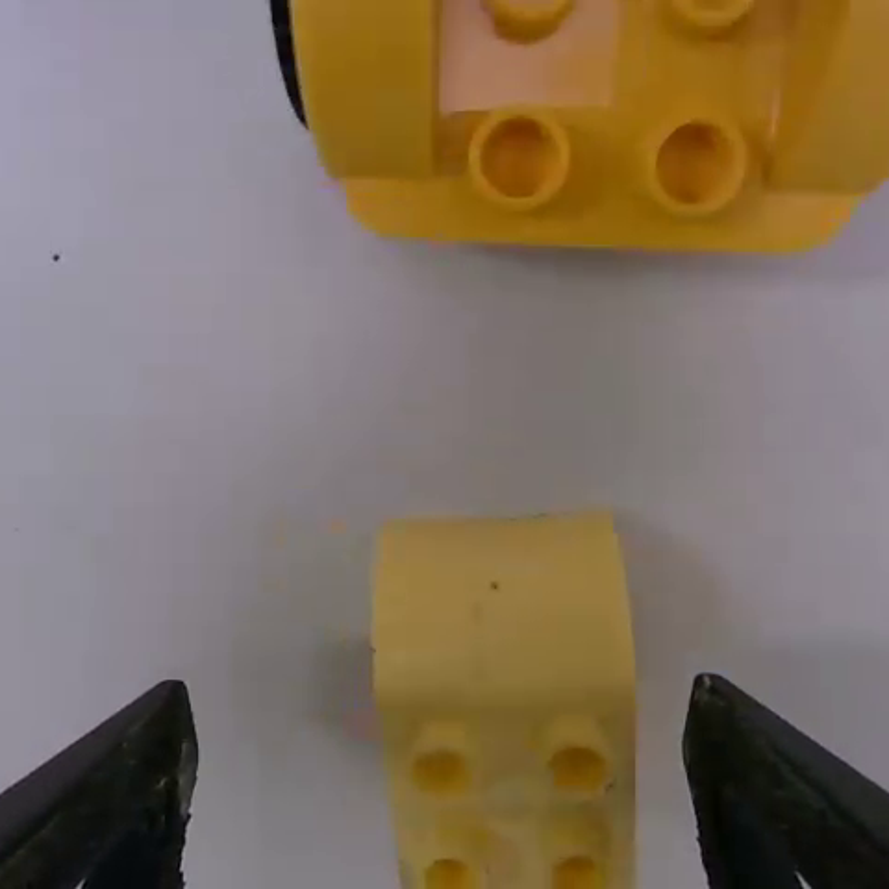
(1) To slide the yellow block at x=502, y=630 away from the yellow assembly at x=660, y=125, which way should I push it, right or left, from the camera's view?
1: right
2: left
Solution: 2
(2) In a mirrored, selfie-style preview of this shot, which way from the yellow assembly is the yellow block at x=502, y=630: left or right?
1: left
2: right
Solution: 2
